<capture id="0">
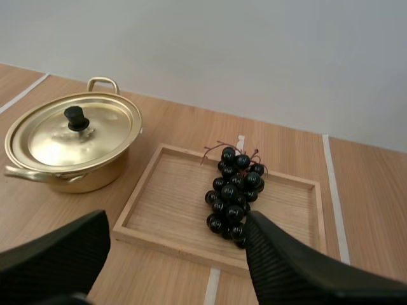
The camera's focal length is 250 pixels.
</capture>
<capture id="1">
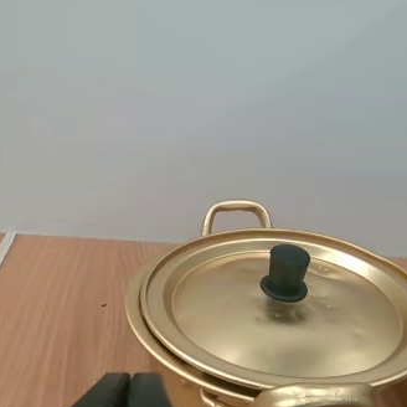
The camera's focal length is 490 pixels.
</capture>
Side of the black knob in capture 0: left.
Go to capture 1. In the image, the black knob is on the right.
